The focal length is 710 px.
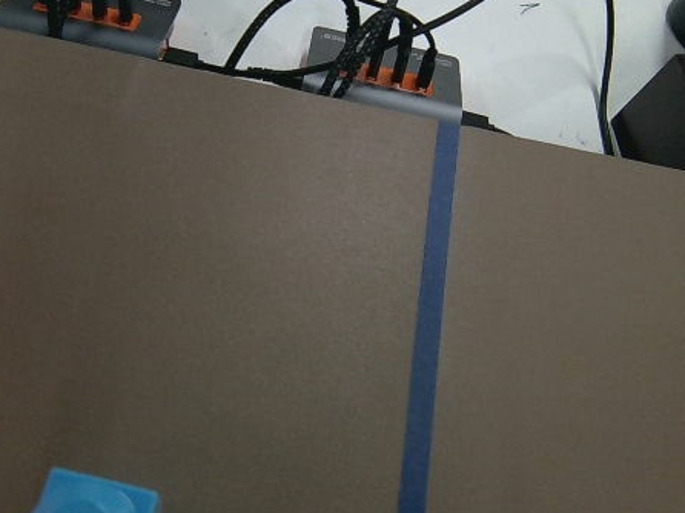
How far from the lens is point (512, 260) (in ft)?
0.981

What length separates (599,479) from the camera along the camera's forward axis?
10.67 inches

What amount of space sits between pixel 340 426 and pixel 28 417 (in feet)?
0.355

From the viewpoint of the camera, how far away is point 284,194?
28.9cm

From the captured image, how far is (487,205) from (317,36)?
18.5 centimetres

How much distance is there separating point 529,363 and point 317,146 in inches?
4.83

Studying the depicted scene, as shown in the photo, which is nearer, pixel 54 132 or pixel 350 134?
pixel 54 132

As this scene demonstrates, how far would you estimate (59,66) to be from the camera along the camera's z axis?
11.47 inches

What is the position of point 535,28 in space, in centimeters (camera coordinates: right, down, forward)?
(13.3, -15.8, 49.4)

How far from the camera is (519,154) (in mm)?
320

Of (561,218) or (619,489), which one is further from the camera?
(561,218)

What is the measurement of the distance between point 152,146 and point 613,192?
0.662 ft

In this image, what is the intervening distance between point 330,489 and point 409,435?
0.114 ft

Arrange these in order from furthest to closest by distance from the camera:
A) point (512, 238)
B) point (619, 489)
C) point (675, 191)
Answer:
point (675, 191) → point (512, 238) → point (619, 489)

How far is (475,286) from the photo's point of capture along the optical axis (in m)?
0.291

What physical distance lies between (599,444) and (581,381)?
0.94 inches

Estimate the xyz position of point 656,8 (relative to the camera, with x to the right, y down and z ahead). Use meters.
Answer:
(0.229, -0.181, 0.526)

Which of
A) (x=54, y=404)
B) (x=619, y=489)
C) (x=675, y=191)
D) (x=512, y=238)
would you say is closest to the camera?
(x=54, y=404)

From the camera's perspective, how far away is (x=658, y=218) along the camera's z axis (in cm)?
32.1

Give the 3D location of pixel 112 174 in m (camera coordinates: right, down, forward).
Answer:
(-0.092, -0.033, 0.278)

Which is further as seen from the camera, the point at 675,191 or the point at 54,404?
the point at 675,191

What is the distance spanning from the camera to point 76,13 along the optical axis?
38.8cm

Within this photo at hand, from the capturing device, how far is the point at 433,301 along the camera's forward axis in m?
0.285
